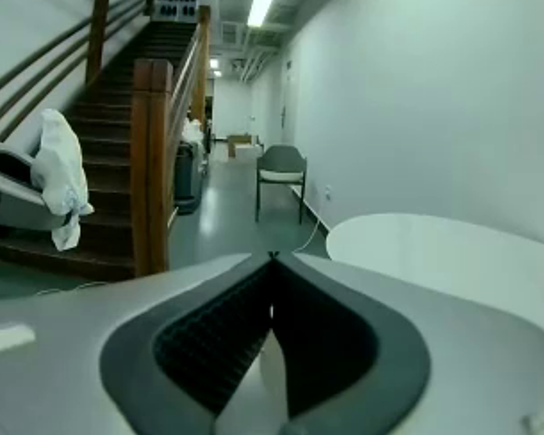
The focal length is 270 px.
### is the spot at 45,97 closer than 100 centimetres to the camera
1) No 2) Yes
1

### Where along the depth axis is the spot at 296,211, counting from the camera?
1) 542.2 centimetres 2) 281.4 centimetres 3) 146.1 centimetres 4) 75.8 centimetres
2

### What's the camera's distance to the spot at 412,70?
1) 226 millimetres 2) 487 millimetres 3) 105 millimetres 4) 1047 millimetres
4

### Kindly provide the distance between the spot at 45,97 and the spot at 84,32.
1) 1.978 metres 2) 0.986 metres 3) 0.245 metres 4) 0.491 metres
2

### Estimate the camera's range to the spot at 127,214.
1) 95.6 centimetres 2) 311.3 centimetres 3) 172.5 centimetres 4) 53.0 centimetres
3

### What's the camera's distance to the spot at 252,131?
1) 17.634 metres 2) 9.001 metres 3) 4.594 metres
3

